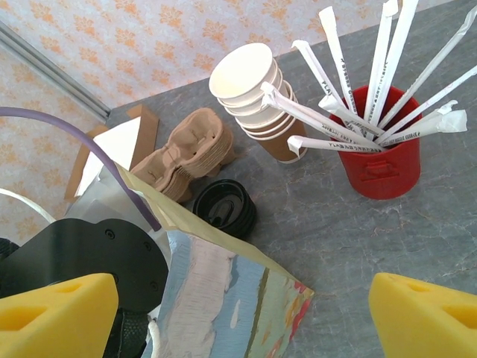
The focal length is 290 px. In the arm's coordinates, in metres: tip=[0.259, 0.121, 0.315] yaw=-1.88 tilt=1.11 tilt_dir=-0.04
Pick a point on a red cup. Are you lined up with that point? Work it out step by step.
Red cup: at (386, 174)
Going straight down, the gripper lands at: (375, 343)
Error right in the image ≈ 0.059 m
Error up in the image ≈ 0.156 m
Image right, in the arm's axes = (cos(yaw), sin(yaw)) = (cos(-1.88), sin(-1.88)) = (-0.304, -0.953)
Image up, in the arm's axes = (-sin(yaw), cos(yaw)) = (0.953, -0.304)
Move = error right · image right + error up · image up = 0.059 · (-0.304, -0.953) + 0.156 · (0.953, -0.304) = (0.131, -0.104) m
Goal = tip + move = (0.259, 0.121) + (0.131, -0.104) = (0.390, 0.017) m
Distance to move = √(0.131² + (-0.104)²) = 0.167 m
Lined up (within 0.02 m)? 0.167 ≥ 0.02, so no
